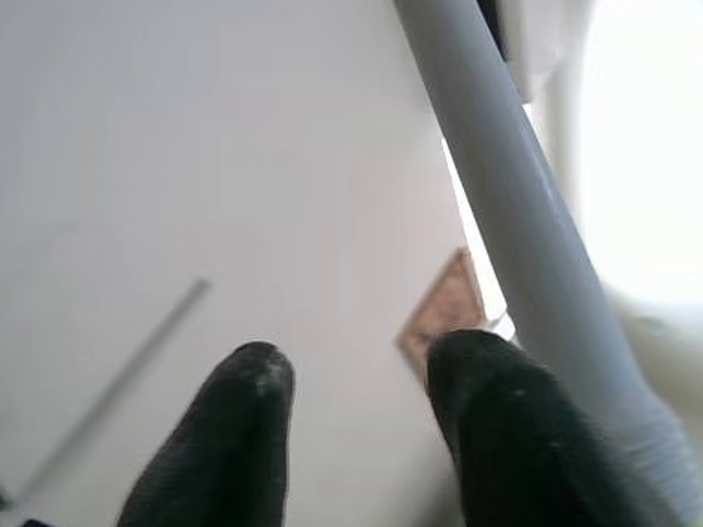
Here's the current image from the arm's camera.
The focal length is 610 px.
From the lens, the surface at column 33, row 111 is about 76.4 cm away.
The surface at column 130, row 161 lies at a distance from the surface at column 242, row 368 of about 80.3 cm.
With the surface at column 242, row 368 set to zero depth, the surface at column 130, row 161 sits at 73.4 cm.
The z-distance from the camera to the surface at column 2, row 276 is 77.2 cm.
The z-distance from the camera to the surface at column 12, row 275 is 77.8 cm.
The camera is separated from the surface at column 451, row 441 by 8.7 cm.
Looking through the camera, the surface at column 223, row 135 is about 88.6 cm away.
